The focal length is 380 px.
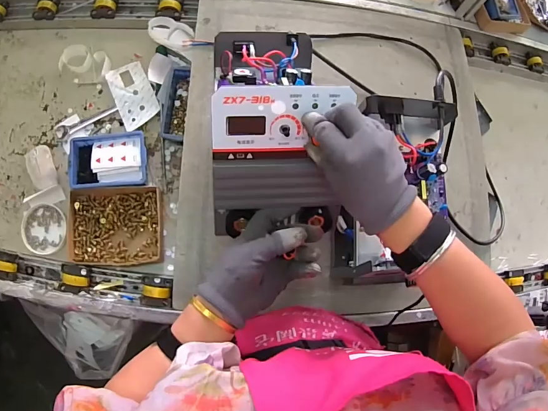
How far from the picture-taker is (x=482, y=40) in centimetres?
79.6

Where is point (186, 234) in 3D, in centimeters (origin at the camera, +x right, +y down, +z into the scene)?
(-13.8, 4.7, 59.9)

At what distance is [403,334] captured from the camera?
1.173 m

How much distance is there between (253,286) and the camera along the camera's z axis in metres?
0.372

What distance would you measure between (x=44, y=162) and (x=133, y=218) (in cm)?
20.6

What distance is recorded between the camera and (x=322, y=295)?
619 mm

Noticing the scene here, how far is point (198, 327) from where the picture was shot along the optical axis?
1.156 feet

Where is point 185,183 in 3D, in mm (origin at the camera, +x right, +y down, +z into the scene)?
(-144, -35, 612)

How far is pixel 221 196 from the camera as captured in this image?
0.415m

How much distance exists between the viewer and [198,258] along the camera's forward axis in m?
0.579

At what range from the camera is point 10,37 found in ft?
2.159

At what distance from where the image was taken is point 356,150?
31.0 centimetres

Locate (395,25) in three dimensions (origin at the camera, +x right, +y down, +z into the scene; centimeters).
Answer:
(26.6, -37.0, 71.6)
